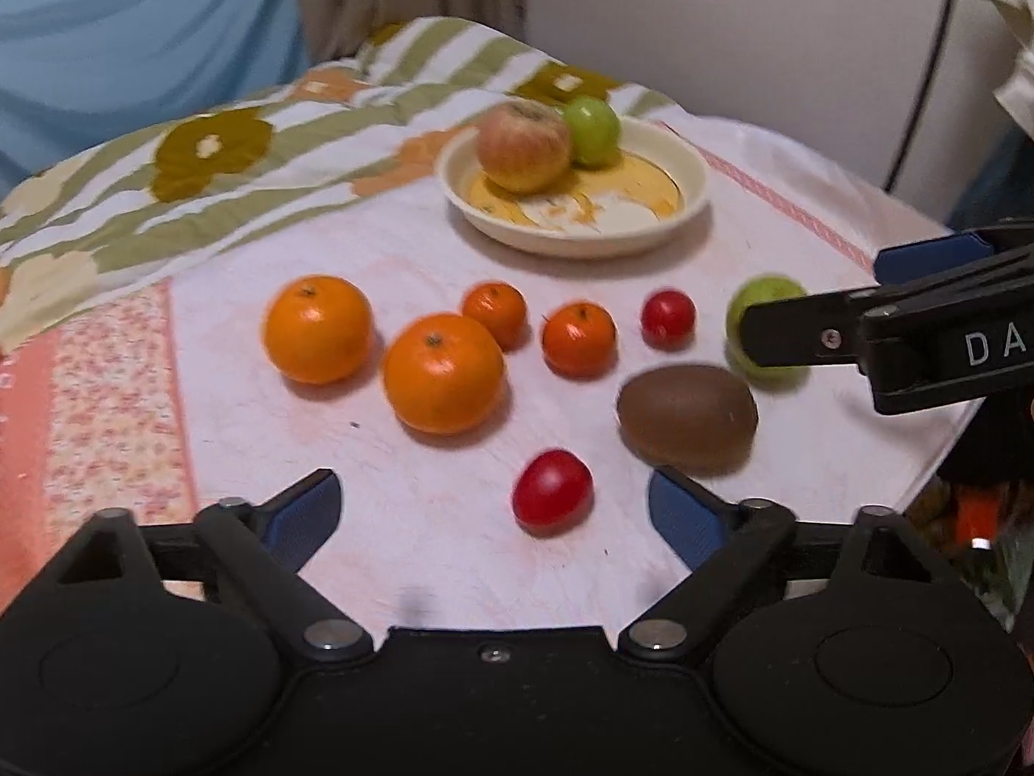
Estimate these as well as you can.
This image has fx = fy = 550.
### need distance the red apple at (x=524, y=139) to the red tomato at (x=552, y=492)
Give it in cm. Roughly is fine.
24 centimetres

### the red tomato at (x=552, y=492) broader than 1 centimetre
True or false?
True

### Does the width of the orange at (x=446, y=366) exceed 10 centimetres? True or false?
False

### Next: the red tomato at (x=552, y=492) or the plate at (x=593, y=216), which is closer to the camera?
The red tomato

